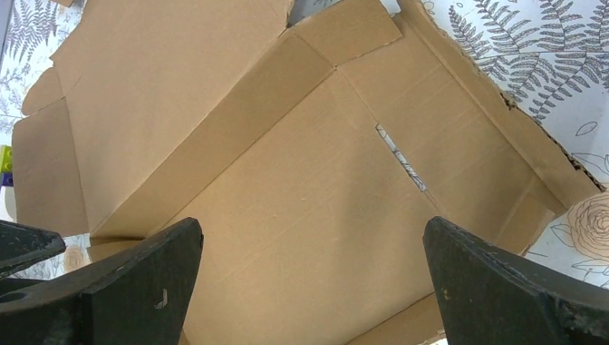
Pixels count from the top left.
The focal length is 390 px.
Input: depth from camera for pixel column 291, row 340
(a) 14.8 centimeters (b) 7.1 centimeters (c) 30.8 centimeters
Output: c
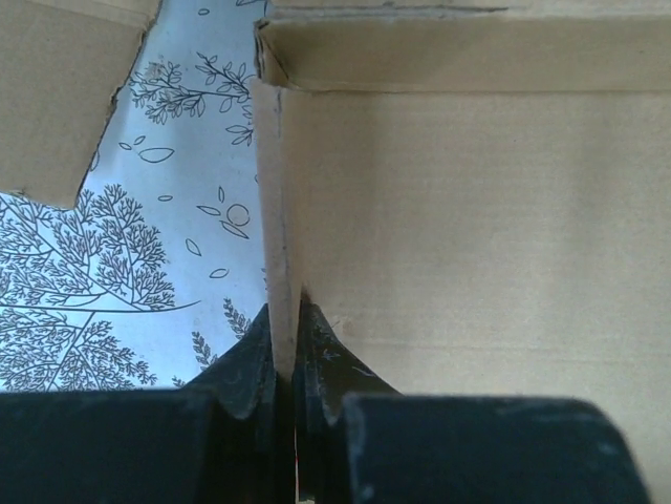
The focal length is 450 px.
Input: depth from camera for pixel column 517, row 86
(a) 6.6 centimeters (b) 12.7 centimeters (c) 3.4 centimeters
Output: b
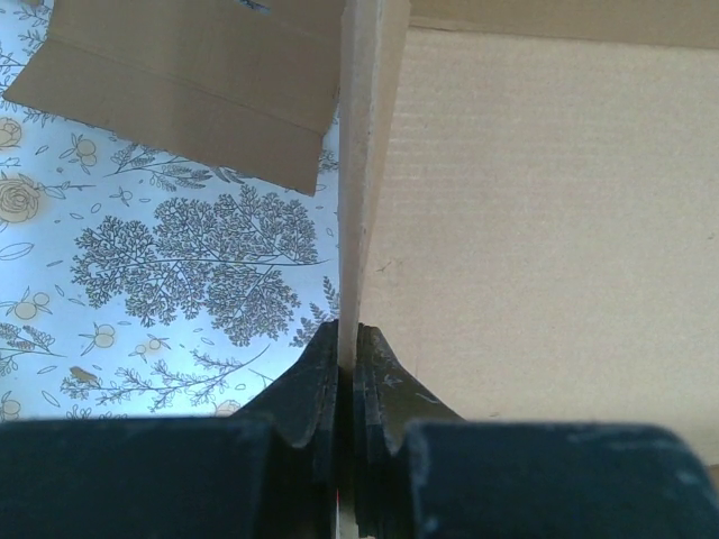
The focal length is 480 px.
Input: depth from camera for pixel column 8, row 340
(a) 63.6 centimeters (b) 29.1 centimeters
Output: b
